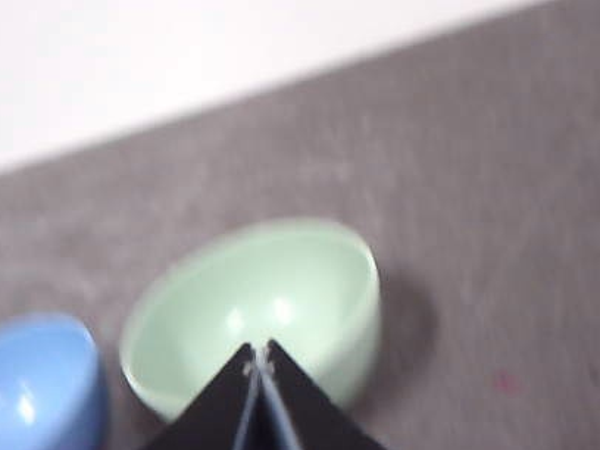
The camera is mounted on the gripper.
- What depth does the camera see the spot at pixel (180,365) at in cm? Reply in plain English.
- About 36.7 cm from the camera.
- Guess how far the spot at pixel (265,163) is from the lens. I need it in cm. Reply in plain English.
- It's about 62.1 cm away.
- What's the camera's distance to the spot at pixel (471,87) in cm? Reply in plain English.
- About 60.3 cm.
- is the spot at pixel (80,41) further away than 200 cm from cam
(Y/N)
- N.
- Say how far the spot at pixel (265,163) is from the spot at pixel (80,41). I need it in cm. Reply in plain English.
- My estimate is 32.8 cm.
- How much distance lies between the spot at pixel (133,313) and the spot at pixel (371,53), point to point in cm? Reply in plain English.
- It's about 44.0 cm.
- Please tell me whether the spot at pixel (371,53) or the spot at pixel (133,313) is farther from the camera. Reply in plain English.
- It would be the spot at pixel (371,53).
- What distance separates the spot at pixel (106,78) from the camera in cm? Reply in plain English.
- 81.0 cm, roughly.
